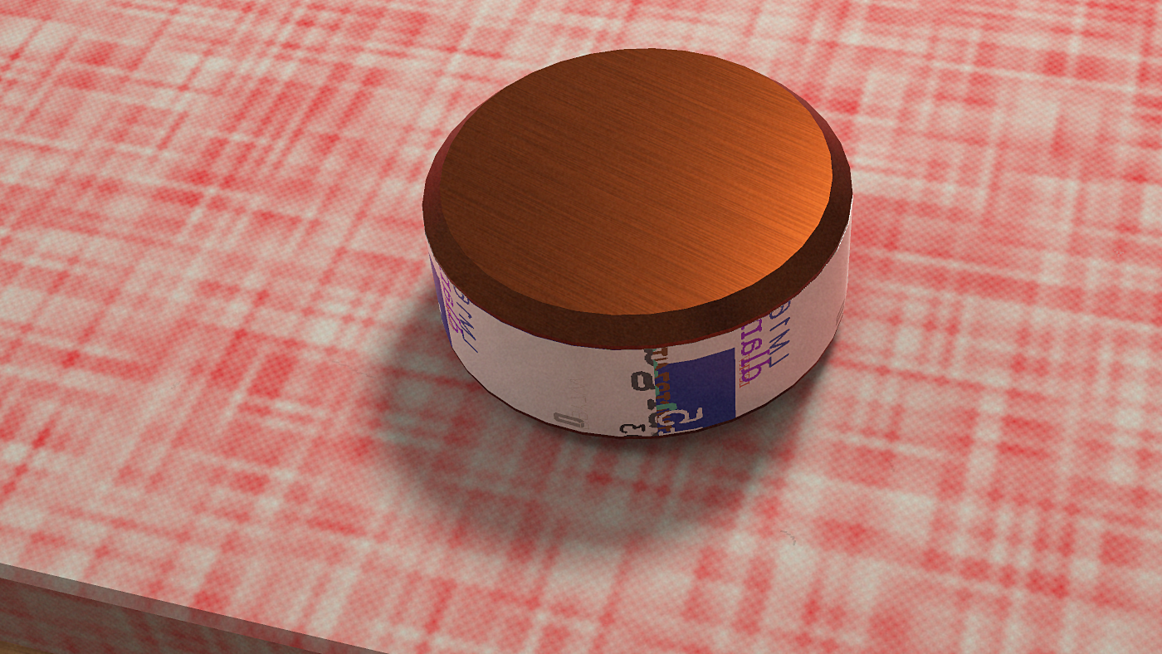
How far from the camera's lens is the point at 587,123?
34.4 cm

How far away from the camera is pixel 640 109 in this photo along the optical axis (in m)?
0.346

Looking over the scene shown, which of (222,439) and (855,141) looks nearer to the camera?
(222,439)

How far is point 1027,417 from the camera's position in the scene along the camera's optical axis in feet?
1.082

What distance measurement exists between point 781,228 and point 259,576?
117 millimetres

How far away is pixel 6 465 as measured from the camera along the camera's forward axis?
340mm

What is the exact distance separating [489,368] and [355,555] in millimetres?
44

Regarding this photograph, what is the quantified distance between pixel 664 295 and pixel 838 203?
0.136 feet

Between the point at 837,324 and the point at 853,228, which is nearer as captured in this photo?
the point at 837,324

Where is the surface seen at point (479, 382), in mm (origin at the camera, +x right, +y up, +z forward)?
(-20, -11, 340)

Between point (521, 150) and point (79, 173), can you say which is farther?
point (79, 173)

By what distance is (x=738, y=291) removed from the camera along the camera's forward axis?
0.310m

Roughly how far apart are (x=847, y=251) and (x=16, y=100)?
0.701 ft

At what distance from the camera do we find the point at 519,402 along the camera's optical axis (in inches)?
13.06

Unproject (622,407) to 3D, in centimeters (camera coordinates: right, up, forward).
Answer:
(0.8, -1.5, 32.1)

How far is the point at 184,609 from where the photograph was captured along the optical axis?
0.314m

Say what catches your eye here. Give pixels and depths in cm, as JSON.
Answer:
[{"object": "can", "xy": [640, 242], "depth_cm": 32.0}]

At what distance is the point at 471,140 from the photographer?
13.52 inches
